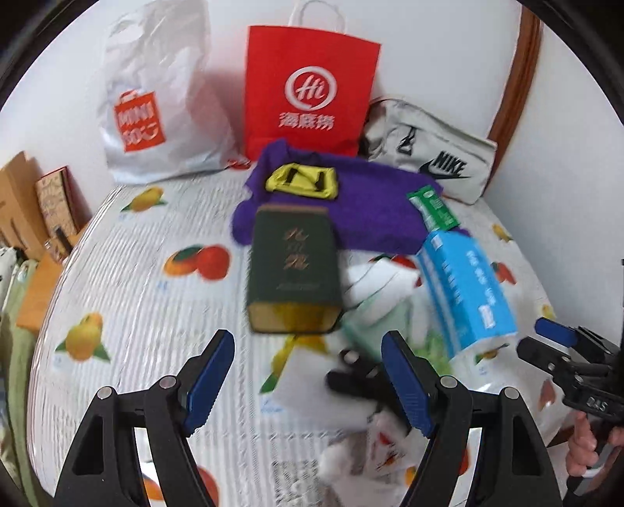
The green packet @ (433, 209) is how far from the red paper bag @ (308, 90) (inches)?
12.1 in.
Which is the far one, the red paper bag @ (308, 90) or the white Miniso plastic bag @ (156, 109)?
The red paper bag.
How far does the camera sit from the black clip (inches)?
6.7 in.
Find the real distance, not the image one, between the grey Nike bag @ (437, 156) and the black clip @ (351, 378). (in inches)
18.1 in.
What's the depth of the yellow pouch in this frame (inches)?
14.1 in.
i need the depth for the fruit-print bedcover
(in inches)
9.3 in.
width check, the dark green box vs 6 in: is it wider
Reply YES or NO.
NO.
